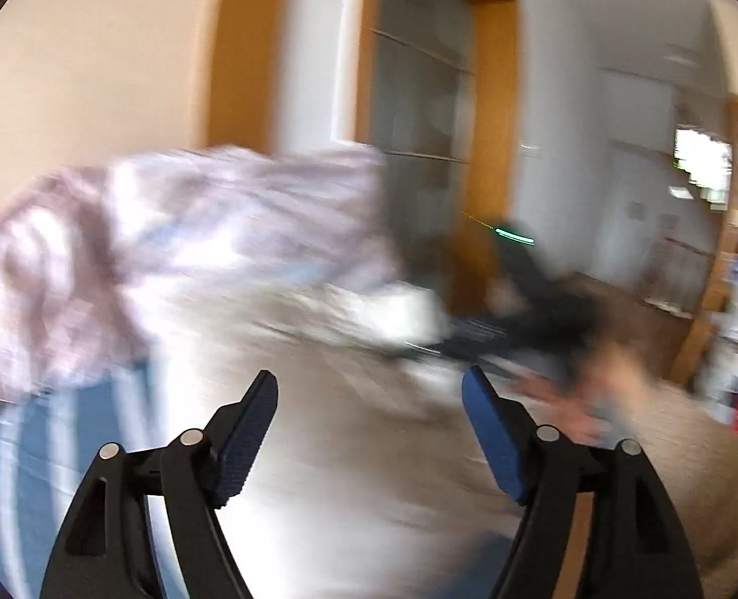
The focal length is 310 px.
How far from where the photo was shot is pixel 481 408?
0.312 ft

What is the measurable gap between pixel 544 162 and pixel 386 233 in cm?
131.8

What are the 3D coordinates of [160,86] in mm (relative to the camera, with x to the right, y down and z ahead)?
(-394, -397, 383)

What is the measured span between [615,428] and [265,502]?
273 mm

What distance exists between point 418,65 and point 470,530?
4.847 feet

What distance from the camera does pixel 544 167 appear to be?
144.3cm

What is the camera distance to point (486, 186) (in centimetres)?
143.2

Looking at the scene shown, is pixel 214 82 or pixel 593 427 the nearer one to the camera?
pixel 593 427

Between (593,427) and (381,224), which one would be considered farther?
(381,224)

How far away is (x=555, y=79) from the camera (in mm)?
1250

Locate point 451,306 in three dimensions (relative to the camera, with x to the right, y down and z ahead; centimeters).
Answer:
(49.7, 4.4, 183.1)

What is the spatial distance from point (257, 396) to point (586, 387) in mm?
207

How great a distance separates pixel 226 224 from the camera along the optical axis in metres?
0.459

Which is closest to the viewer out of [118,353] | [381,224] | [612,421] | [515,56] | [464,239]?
[612,421]

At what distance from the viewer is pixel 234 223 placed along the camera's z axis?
1.524 feet

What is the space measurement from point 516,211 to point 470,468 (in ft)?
4.623

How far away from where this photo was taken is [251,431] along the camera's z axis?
0.291ft

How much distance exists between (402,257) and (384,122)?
621 mm

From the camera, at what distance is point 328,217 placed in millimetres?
565

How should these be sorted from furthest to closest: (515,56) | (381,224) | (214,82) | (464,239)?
1. (464,239)
2. (515,56)
3. (381,224)
4. (214,82)

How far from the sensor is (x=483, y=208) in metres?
1.482

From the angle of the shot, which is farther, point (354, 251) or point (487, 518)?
point (354, 251)

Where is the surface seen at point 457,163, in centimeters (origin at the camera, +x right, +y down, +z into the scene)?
(45.9, -70.6, 146.6)
